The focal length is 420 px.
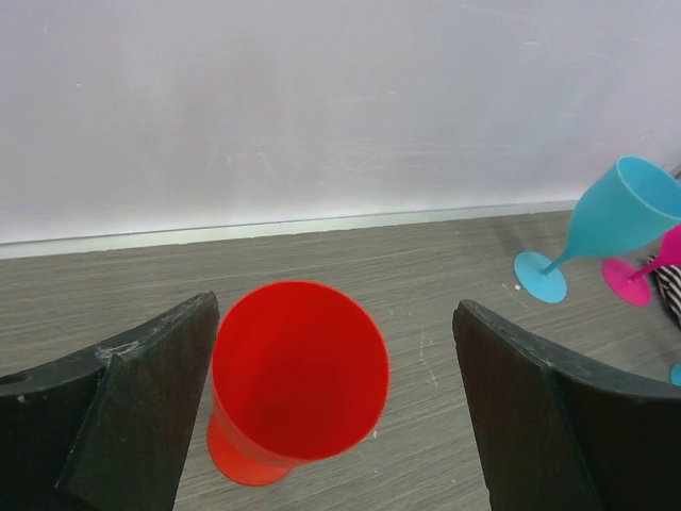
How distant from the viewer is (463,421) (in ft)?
1.228

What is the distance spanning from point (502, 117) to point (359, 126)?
16.6cm

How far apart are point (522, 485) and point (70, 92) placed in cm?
32.2

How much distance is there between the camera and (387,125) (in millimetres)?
391

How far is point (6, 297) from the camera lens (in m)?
0.316

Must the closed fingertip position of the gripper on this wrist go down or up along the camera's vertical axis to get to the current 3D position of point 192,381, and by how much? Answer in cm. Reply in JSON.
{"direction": "down", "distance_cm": 2.0}

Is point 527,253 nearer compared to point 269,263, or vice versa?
point 269,263

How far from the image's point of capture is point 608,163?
603 millimetres

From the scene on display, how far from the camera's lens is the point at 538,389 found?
87mm

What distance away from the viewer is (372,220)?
19.00 inches

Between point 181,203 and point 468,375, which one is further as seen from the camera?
point 181,203

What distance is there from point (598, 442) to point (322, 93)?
12.60 inches

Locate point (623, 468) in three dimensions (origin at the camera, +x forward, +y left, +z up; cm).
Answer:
(6.2, -4.3, -3.2)

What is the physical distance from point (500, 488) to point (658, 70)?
1.770ft

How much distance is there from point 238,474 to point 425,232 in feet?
1.067

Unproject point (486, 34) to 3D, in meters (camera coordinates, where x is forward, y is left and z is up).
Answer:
(0.341, -0.121, 0.184)

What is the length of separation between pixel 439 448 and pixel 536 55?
0.363 meters

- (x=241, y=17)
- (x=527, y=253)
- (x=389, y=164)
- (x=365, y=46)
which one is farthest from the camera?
(x=527, y=253)

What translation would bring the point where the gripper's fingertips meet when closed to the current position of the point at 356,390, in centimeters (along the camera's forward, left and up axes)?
(6.8, -1.1, -5.3)

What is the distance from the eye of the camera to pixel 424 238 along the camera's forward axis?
0.492 metres

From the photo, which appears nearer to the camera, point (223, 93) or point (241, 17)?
point (241, 17)

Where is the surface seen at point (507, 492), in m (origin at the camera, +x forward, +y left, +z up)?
(0.102, -0.041, -0.058)

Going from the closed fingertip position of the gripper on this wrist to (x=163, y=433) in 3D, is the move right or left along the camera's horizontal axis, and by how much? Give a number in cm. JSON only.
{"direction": "left", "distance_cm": 4.2}

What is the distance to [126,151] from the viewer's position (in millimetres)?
320

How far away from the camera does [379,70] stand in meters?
0.336

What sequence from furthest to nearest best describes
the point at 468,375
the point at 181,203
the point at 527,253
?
the point at 527,253 > the point at 181,203 > the point at 468,375

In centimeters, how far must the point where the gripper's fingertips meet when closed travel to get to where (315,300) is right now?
7.1
